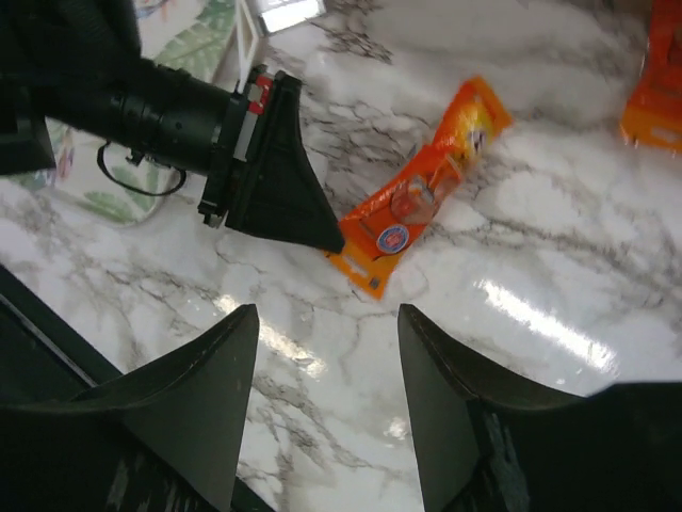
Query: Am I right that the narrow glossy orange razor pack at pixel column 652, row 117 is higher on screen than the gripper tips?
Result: yes
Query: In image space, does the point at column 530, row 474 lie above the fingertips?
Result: no
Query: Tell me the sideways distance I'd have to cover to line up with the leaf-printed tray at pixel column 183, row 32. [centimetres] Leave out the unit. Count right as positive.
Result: -15.0
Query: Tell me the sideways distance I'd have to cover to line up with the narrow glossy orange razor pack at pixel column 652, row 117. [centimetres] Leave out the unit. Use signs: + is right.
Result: +23.2
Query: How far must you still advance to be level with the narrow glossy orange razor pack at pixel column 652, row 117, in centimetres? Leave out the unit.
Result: 18.9
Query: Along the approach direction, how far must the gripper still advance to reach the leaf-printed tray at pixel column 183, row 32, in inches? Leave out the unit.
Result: 14.1
